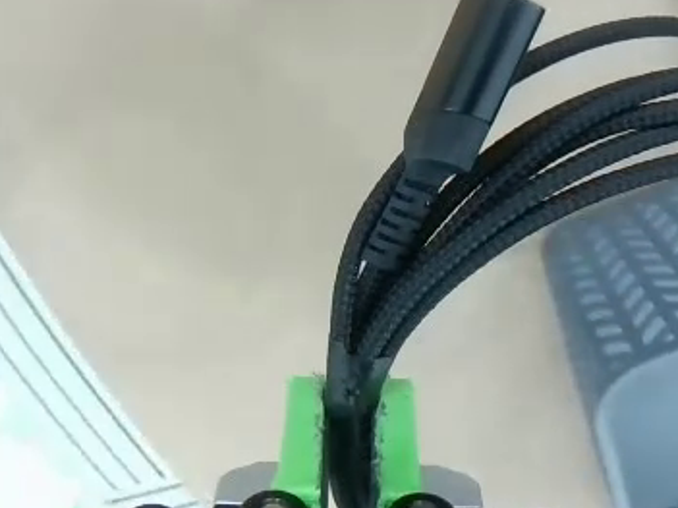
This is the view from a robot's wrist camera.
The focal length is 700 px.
Q: camera distance: the surface at <118, 292> less than the surface at <323, 39>? (yes/no)
A: no
Q: As seen in the photo, which lies farther from the camera: the surface at <669, 464> or the surface at <267, 116>?
A: the surface at <669, 464>
Q: In terms of depth, which comes first from the camera: the surface at <159, 194> or the surface at <275, 420>?
A: the surface at <159, 194>
